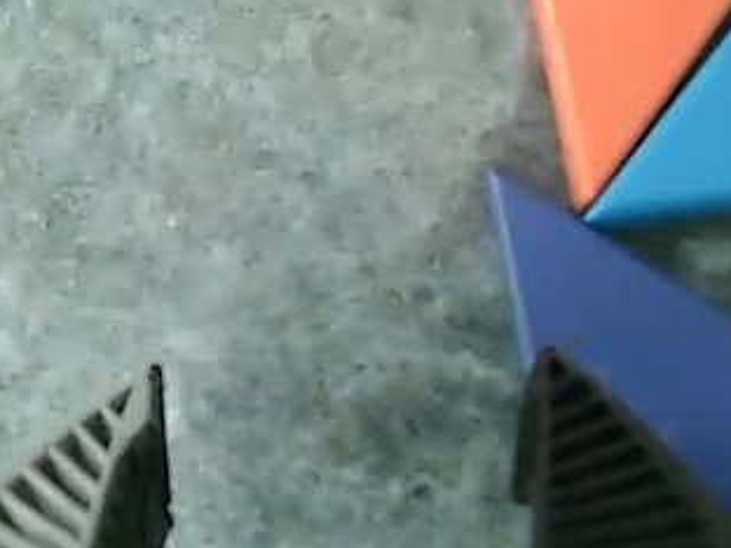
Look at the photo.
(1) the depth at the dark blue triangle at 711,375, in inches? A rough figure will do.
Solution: That's 5 inches.
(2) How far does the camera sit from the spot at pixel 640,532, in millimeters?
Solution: Its depth is about 98 millimeters.
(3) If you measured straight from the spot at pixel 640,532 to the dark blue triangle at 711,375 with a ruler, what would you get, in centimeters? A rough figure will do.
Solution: That's roughly 4 centimeters.
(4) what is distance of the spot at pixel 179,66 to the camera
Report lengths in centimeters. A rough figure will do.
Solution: The camera is 16 centimeters from the spot at pixel 179,66.
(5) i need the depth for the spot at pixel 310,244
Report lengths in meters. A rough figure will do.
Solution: It's about 0.16 meters away.
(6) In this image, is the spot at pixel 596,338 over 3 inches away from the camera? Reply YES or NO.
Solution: YES
